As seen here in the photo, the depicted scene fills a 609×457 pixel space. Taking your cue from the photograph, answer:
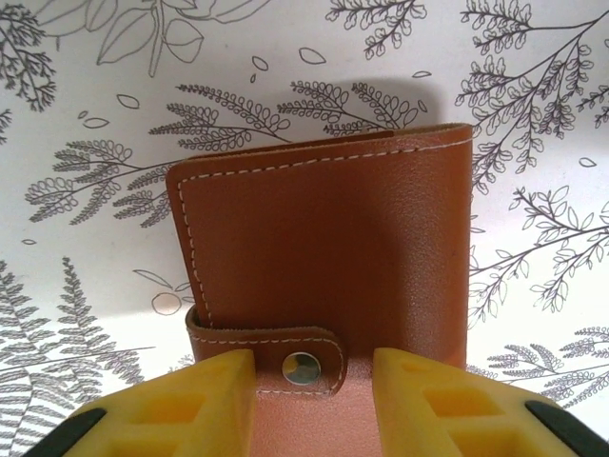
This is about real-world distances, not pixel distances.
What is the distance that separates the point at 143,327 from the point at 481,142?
0.376ft

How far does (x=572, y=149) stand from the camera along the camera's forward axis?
0.11 m

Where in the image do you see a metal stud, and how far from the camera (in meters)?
(303,367), 0.090 meters

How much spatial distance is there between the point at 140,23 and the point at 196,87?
1.9 cm

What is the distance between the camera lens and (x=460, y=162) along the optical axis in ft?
0.28

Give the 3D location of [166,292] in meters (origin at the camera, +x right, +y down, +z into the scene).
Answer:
(-0.042, 0.019, 0.111)

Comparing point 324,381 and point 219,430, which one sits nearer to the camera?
point 219,430

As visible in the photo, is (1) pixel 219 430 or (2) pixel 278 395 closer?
(1) pixel 219 430

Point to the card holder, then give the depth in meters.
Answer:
(324, 257), 0.087 meters

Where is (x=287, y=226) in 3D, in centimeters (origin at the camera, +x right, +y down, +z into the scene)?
(-0.5, -0.1, 8.6)

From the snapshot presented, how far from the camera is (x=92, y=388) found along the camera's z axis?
120mm

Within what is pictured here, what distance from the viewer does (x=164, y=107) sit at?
0.09 m

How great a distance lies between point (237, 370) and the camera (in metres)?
0.08

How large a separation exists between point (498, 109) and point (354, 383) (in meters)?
0.08

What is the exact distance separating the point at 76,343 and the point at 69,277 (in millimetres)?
23

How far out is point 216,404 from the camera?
2.58 inches

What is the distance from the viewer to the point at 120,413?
6.3 centimetres

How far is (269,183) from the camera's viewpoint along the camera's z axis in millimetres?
84
